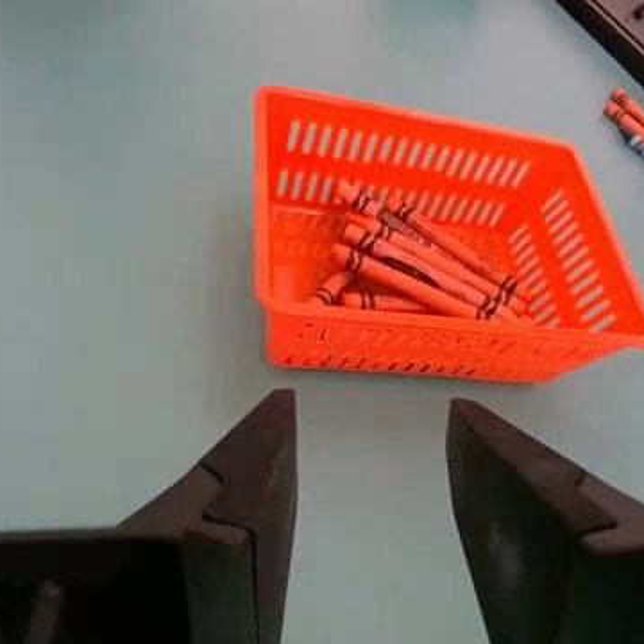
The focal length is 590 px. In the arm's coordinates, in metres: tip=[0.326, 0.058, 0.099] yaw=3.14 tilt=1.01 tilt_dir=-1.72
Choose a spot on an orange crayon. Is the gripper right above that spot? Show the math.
Orange crayon: at (358, 238)
Spot straight below the gripper: (286, 561)
Error right in the picture ≈ 0.024 m
Error up in the picture ≈ 0.131 m
Picture right, in the arm's axes = (cos(yaw), sin(yaw)) = (cos(3.14), sin(3.14)) = (-1.000, 0.002)
Picture up, in the arm's axes = (-sin(yaw), cos(yaw)) = (-0.002, -1.000)
Move = error right · picture right + error up · picture up = 0.024 · (-1.000, 0.002) + 0.131 · (-0.002, -1.000) = (-0.024, -0.131) m
Goal = tip + move = (0.326, 0.058) + (-0.024, -0.131) = (0.302, -0.073) m
Length of the move = √((-0.024)² + (-0.131)²) = 0.133 m
Lined up (within 0.02 m)? 0.133 ≥ 0.02, so no
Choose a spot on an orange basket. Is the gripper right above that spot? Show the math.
Orange basket: at (489, 179)
Spot straight below the gripper: (286, 561)
Error right in the picture ≈ 0.086 m
Error up in the picture ≈ 0.170 m
Picture right, in the arm's axes = (cos(yaw), sin(yaw)) = (cos(3.14), sin(3.14)) = (-1.000, 0.002)
Picture up, in the arm's axes = (-sin(yaw), cos(yaw)) = (-0.002, -1.000)
Move = error right · picture right + error up · picture up = 0.086 · (-1.000, 0.002) + 0.170 · (-0.002, -1.000) = (-0.086, -0.170) m
Goal = tip + move = (0.326, 0.058) + (-0.086, -0.170) = (0.240, -0.112) m
Length of the move = √((-0.086)² + (-0.170)²) = 0.191 m
Lined up (within 0.02 m)? 0.191 ≥ 0.02, so no
